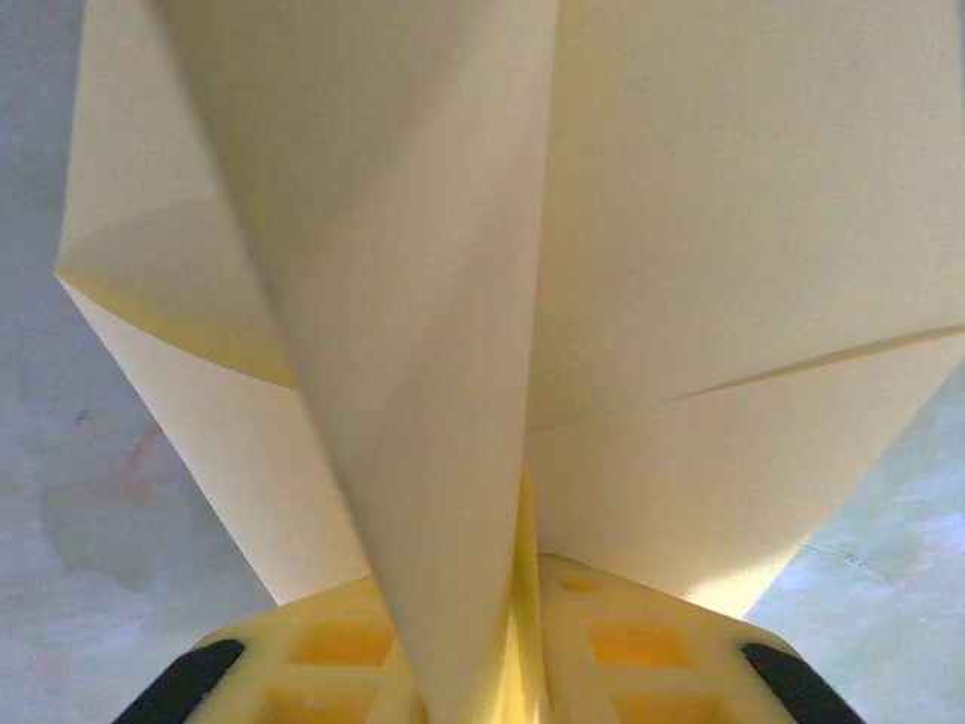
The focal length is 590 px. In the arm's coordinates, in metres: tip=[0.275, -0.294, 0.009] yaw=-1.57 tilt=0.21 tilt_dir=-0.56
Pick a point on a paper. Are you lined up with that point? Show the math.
Paper: at (742, 199)
Going straight down, the gripper lands at: (489, 546)
Gap right in the picture ~ 0.031 m
Gap up in the picture ~ 0.054 m
Picture right, in the arm's axes = (cos(yaw), sin(yaw)) = (cos(-1.57), sin(-1.57)) = (0.001, -1.000)
Picture up, in the arm's axes = (-sin(yaw), cos(yaw)) = (1.000, 0.001)
Move = gap right * picture right + gap up * picture up = 0.031 * (0.001, -1.000) + 0.054 * (1.000, 0.001) = (0.054, -0.031) m
Target = tip + move = (0.275, -0.294) + (0.054, -0.031) = (0.329, -0.325) m
Distance to move = sqrt(0.054**2 + (-0.031)**2) = 0.062 m
Lined up (within 0.02 m)? 0.062 >= 0.02, so no
